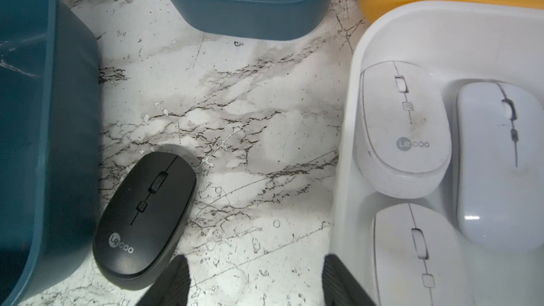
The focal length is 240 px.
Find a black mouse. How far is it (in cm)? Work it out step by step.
Position in the image: (146, 213)
Edges: (108, 203), (180, 235)
Apparent size = √((180 - 108)² + (235 - 203)²) = 79 px
Real size ≈ 6.0 cm
Distance = focal length · real size / apparent size = 240 · 6.0 / 79 = 18.2 cm
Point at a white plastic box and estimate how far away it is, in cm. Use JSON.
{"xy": [543, 292], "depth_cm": 16.5}
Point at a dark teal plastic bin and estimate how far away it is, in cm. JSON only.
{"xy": [8, 54], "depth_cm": 26.0}
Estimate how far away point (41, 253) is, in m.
0.14
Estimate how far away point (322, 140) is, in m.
0.21
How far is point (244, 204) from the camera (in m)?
0.20
